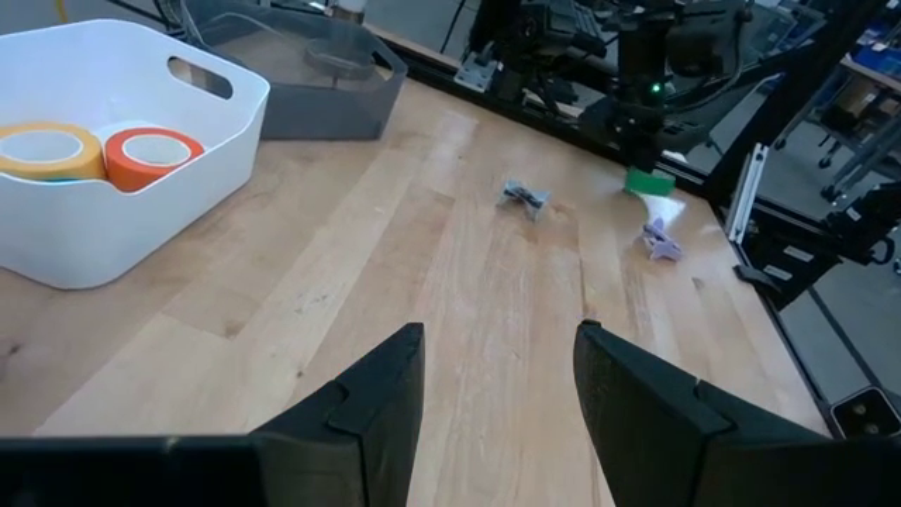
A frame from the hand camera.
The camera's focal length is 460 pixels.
The left/right displacement of the yellow tape roll at (51,149) relative to the tool tip is twenty-seven centimetres left.
In this camera frame, the fingers aim at the orange tape roll at (148,149) once they move up.
The gripper is lined up with the white bin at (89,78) once it moves twenty-nine centimetres left and seven centimetres up.
For pointing at the yellow tape roll at (51,149), the required shift in the wrist image is up.
The along-axis distance from the fingertips to the white bin works out to twenty-seven centimetres.
The image puts the orange tape roll at (148,149) at a depth of thirty-two centimetres.
Looking down the gripper's axis, the fingertips are behind the yellow tape roll at (51,149) by twenty centimetres.
